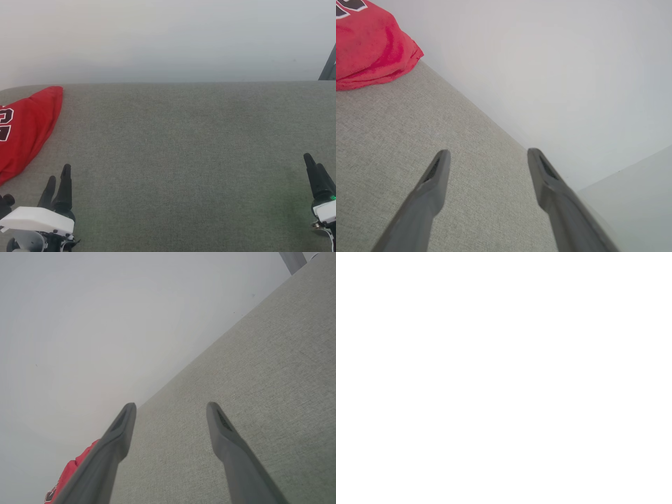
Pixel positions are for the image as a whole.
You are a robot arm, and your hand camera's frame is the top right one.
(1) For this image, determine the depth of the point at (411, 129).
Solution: Approx. 0.241 m
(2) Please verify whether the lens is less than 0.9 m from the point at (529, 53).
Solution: Yep
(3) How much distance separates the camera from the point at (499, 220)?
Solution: Approx. 0.253 m
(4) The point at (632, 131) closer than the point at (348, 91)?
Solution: Nope
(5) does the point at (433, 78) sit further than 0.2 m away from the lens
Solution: Yep
